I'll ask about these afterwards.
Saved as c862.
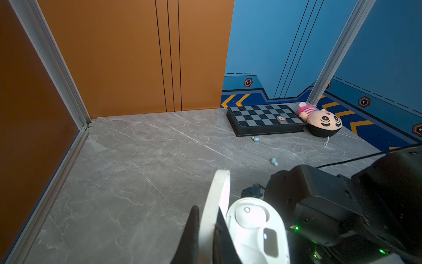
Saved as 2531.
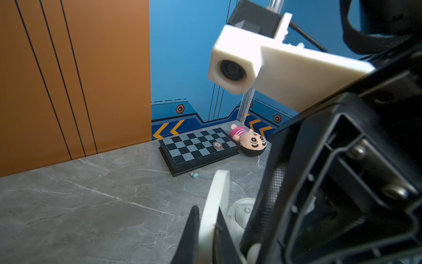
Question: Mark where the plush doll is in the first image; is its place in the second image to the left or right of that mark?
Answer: Left

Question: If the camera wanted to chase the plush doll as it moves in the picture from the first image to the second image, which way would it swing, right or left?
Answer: Left

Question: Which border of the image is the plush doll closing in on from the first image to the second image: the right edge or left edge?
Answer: Left edge

